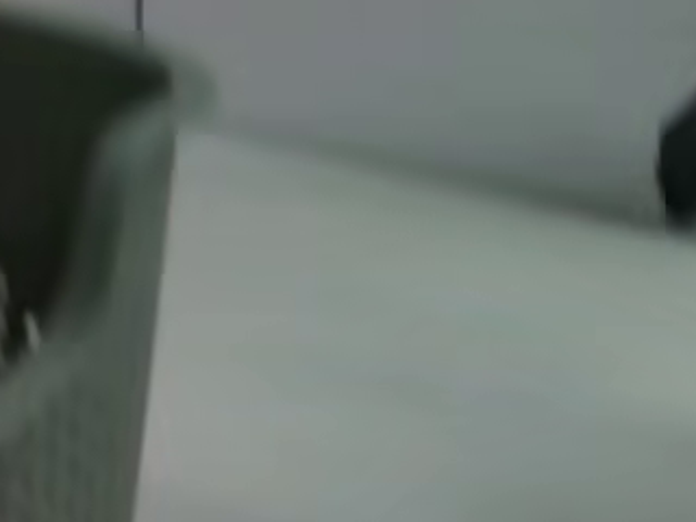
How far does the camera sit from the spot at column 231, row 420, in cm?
The camera is 56.1 cm from the spot at column 231, row 420.

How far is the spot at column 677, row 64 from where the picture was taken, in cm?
76.7 cm.

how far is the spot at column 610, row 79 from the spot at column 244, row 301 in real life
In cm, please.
Roughly 26.5 cm in a straight line.

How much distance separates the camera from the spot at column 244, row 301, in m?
Approximately 0.674 m.

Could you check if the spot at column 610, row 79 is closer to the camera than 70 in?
yes

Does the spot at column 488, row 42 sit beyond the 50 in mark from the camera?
no

